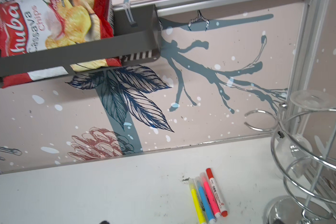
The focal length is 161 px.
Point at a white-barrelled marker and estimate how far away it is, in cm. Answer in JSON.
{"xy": [218, 195], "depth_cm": 41.4}
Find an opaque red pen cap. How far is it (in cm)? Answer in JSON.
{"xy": [208, 172], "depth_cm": 48.1}
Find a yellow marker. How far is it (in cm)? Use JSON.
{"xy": [197, 205], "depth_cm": 40.6}
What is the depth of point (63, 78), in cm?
51.4
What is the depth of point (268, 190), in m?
0.424
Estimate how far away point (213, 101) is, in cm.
56.6
